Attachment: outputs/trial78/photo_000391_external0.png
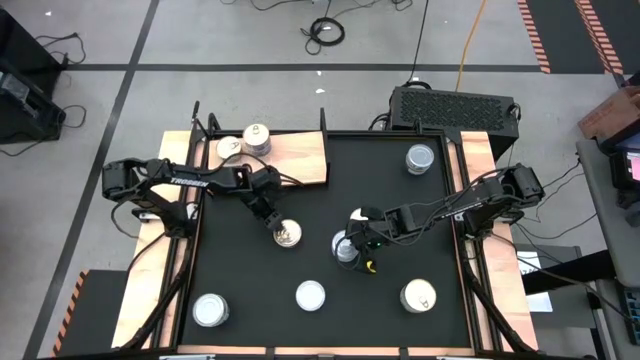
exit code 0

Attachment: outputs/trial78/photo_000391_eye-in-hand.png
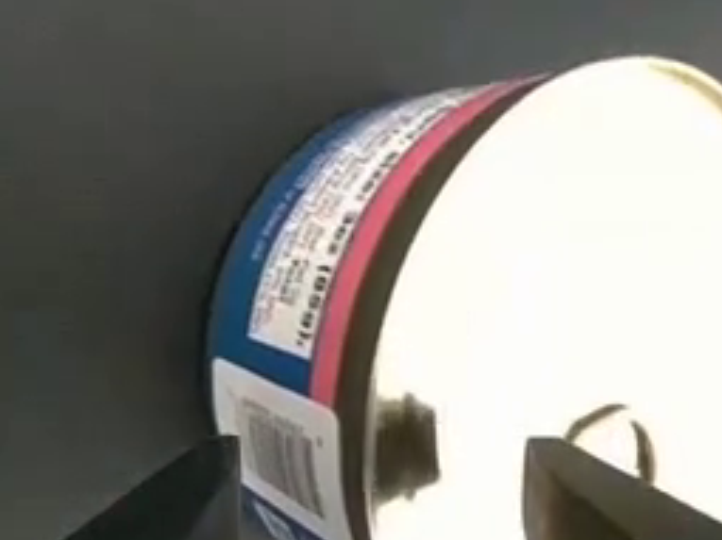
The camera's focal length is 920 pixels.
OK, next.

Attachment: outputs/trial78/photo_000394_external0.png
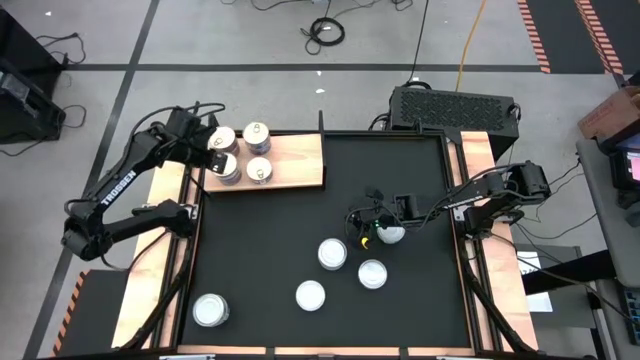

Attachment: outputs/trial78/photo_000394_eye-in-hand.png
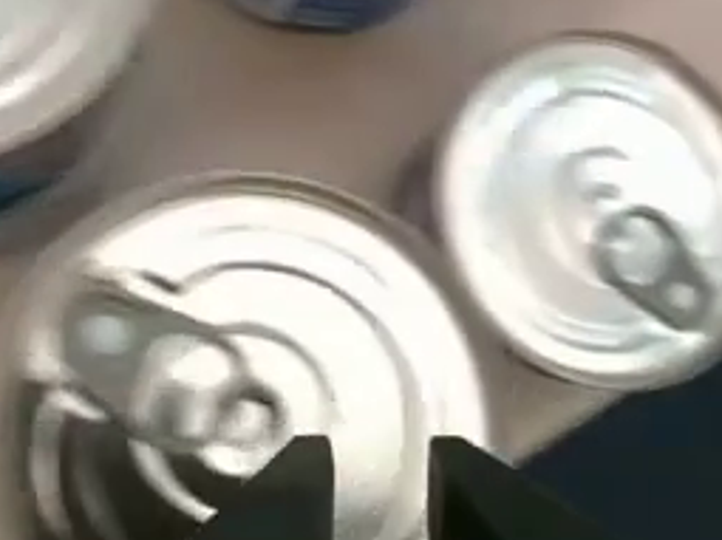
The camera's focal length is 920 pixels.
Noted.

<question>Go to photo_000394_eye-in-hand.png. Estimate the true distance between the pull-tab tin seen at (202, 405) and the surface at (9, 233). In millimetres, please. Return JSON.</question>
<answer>{"estimate_mm": 101}</answer>
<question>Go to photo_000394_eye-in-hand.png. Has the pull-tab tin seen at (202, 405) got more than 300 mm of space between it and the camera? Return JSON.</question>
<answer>{"estimate": false}</answer>
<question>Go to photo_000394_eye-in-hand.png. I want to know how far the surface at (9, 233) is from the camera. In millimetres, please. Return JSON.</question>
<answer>{"estimate_mm": 224}</answer>
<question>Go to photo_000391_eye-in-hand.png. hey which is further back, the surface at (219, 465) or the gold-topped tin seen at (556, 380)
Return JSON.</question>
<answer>{"estimate": "gold-topped tin seen at (556, 380)"}</answer>
